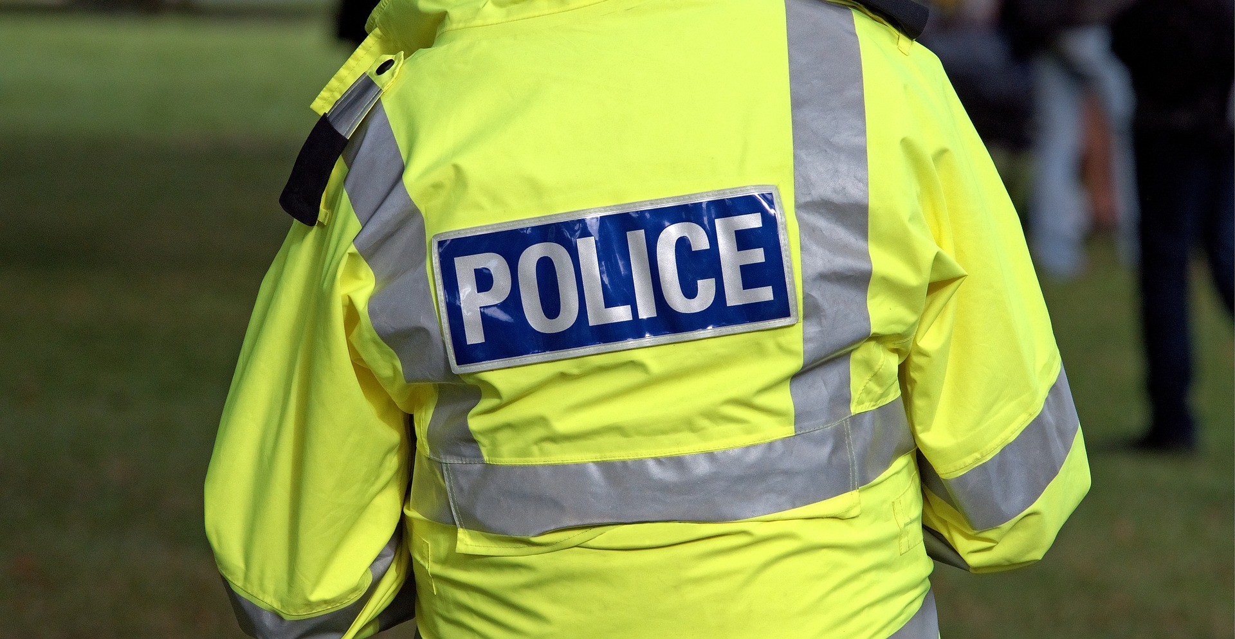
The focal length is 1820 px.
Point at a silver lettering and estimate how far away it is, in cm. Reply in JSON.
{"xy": [672, 268], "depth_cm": 144.5}
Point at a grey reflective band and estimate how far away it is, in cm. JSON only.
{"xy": [675, 479], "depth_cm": 145.1}
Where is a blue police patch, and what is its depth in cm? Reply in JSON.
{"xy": [615, 278], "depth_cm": 144.7}
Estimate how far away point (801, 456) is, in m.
1.470
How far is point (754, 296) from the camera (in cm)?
143.9
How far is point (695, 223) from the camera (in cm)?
143.8
